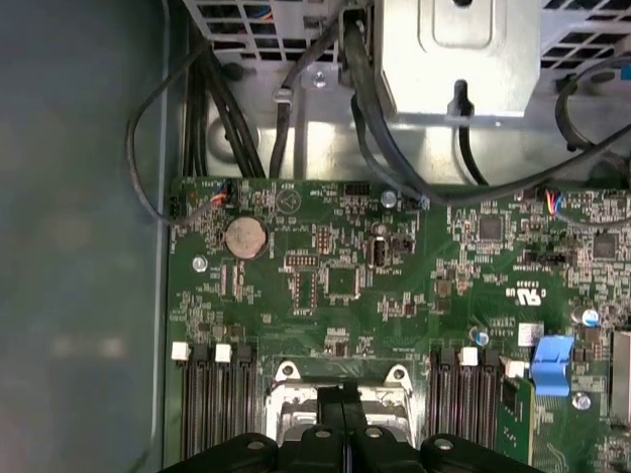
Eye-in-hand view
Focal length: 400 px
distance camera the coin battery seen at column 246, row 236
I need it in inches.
roughly 7.8in
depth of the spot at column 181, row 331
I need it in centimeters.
roughly 20.3cm
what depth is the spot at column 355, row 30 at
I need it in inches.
roughly 5.5in
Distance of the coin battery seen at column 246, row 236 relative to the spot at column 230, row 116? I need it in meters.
roughly 0.066m
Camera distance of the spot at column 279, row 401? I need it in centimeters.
roughly 19.2cm
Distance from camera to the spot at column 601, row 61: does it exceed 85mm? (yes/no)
yes
